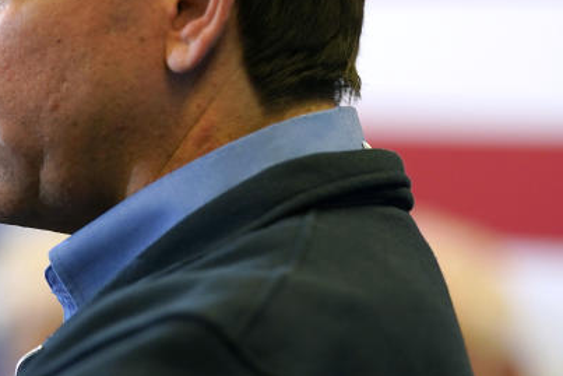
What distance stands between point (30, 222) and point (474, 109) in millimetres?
3897

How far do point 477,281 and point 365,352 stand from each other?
3.71 meters

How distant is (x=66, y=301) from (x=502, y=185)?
389 centimetres

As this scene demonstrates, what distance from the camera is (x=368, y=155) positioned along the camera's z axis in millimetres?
1755

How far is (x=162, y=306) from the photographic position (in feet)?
4.84

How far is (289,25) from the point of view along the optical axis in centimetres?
184

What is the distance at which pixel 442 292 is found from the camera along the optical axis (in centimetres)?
175

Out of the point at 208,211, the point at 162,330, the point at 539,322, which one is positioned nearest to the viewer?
the point at 162,330

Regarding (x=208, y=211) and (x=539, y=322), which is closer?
(x=208, y=211)

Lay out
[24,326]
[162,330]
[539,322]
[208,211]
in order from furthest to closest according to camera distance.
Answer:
[539,322], [24,326], [208,211], [162,330]

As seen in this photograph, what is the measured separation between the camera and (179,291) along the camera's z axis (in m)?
1.49

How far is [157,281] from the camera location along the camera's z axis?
1540 millimetres

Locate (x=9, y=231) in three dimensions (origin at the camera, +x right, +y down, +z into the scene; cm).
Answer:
(-59, 9, 640)

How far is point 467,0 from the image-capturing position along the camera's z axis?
5.79 meters

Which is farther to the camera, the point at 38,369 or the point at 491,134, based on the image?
the point at 491,134

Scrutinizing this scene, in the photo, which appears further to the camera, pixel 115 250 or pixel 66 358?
pixel 115 250

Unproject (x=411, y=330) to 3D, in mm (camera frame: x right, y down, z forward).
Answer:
(68, 75, 1575)

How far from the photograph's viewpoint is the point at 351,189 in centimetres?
170

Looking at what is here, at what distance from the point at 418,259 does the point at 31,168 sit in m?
0.27

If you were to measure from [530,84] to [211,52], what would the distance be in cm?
390

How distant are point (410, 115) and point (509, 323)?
2.55 ft

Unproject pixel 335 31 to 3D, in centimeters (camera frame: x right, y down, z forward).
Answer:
(3, -10, 189)

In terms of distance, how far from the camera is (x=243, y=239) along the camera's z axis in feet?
5.21
